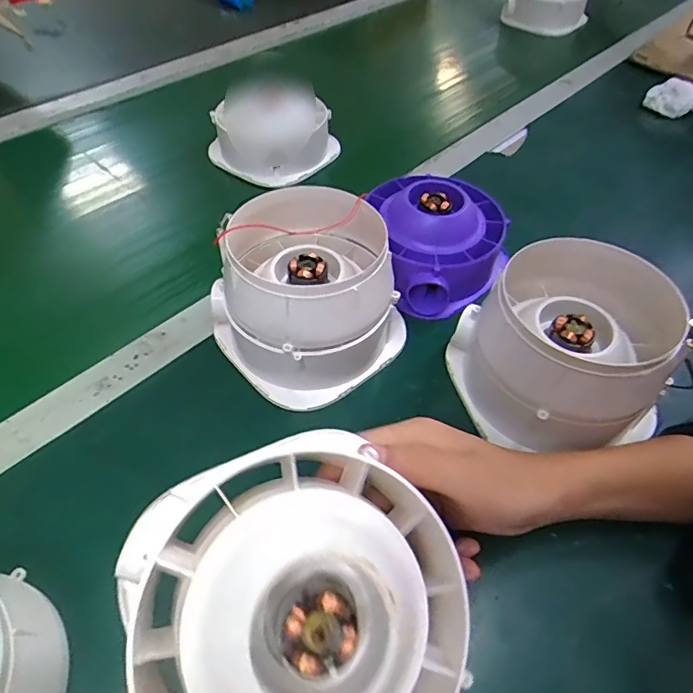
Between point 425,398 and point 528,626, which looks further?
point 425,398

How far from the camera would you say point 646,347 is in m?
0.348

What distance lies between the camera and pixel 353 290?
0.324 m

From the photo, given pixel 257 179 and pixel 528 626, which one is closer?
pixel 528 626

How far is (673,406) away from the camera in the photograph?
371 millimetres

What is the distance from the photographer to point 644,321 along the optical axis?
34.9 cm

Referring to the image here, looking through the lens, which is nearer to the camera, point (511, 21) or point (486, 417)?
point (486, 417)

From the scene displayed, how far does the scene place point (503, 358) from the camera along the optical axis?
31.9cm

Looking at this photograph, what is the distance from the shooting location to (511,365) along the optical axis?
315mm

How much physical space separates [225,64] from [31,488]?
2.260 feet

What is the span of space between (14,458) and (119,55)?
2.514 ft

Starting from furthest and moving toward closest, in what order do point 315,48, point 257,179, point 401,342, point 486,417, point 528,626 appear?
point 315,48 → point 257,179 → point 401,342 → point 486,417 → point 528,626

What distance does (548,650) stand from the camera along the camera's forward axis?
0.906 feet

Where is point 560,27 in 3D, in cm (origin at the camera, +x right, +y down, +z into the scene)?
(37.1, -55.4, 84.2)

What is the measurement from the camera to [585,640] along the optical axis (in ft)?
0.916

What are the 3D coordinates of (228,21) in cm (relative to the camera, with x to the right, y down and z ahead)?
(-20.9, -57.7, 87.3)

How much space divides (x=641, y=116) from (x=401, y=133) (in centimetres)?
75.9

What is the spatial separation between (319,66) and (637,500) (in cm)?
120.4

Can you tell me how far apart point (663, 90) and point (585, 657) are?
2.274 feet

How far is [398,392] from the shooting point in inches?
14.98

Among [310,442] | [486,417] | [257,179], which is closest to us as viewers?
[310,442]

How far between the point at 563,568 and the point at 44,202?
29.64 inches

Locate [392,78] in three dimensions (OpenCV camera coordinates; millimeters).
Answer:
(108, -620, 1130)
